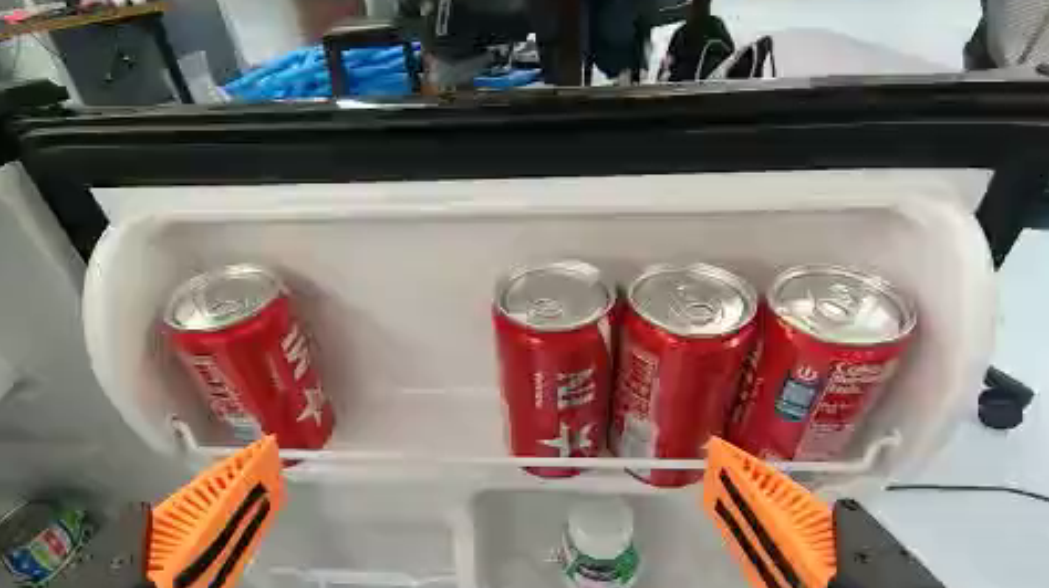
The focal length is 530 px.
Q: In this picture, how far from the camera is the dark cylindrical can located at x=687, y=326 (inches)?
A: about 8.6 inches
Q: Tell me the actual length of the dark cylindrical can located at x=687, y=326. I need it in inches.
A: about 3.6 inches
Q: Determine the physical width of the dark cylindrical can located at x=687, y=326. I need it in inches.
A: about 2.1 inches
